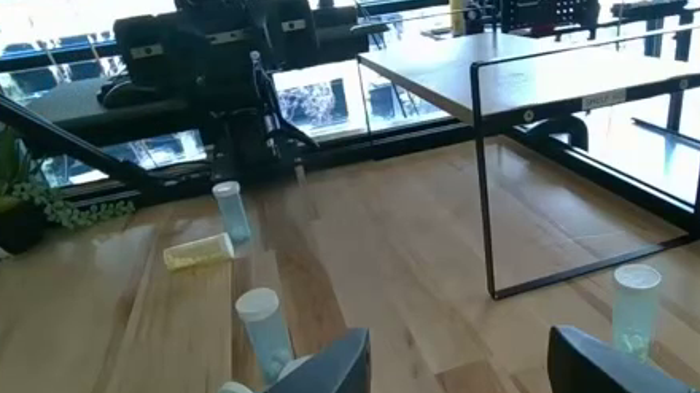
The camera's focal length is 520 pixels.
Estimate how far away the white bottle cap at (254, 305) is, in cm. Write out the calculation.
Actual size ≈ 2.6 cm
Edge pixels: (238, 311), (277, 298)
Size in pixels = √((277 - 238)² + (311 - 298)²) = 41 px
Distance from the camera = focal length × actual size / size in pixels = 520 × 2.6 / 41 = 33.0 cm
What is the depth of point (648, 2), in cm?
256.3
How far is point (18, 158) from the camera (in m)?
0.600
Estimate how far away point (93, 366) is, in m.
0.393
